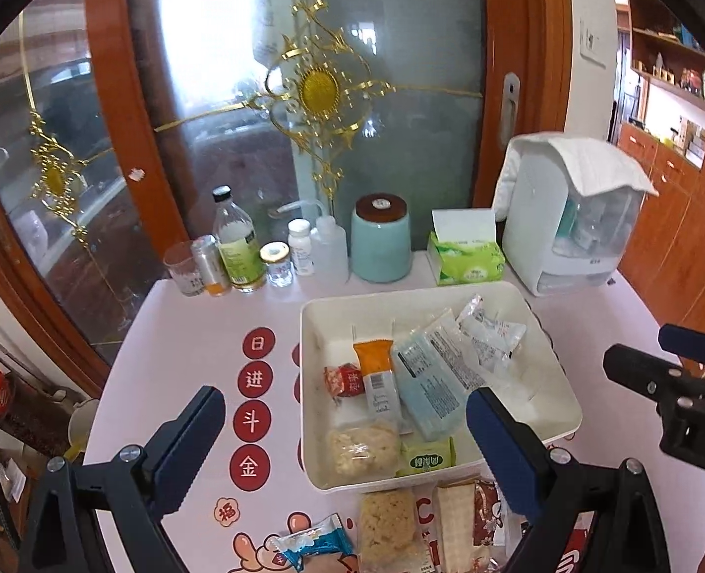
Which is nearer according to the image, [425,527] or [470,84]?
[425,527]

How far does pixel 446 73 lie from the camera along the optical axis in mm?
417

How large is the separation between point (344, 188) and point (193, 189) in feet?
0.957

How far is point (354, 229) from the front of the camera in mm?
508

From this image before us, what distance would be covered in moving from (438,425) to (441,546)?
15.0 centimetres

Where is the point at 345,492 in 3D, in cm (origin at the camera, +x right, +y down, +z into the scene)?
(-0.6, 23.5, 29.2)

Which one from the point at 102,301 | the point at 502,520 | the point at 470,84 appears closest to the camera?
the point at 502,520

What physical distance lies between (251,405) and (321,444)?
12.7cm

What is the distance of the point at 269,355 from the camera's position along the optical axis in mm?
445

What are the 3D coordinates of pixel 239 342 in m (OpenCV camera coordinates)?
(-0.184, 0.089, 0.465)

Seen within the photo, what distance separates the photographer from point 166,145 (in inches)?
17.19

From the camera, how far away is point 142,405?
0.372 m

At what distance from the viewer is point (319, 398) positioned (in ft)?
1.192

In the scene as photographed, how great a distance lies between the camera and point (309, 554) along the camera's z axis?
219 mm

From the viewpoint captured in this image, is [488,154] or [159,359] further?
[488,154]

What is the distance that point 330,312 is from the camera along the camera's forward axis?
1.369 feet

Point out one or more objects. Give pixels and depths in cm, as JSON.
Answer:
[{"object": "table", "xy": [170, 346], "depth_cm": 46.1}, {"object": "red candy", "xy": [342, 379], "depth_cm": 37.2}]

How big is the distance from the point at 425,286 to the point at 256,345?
31.1 cm
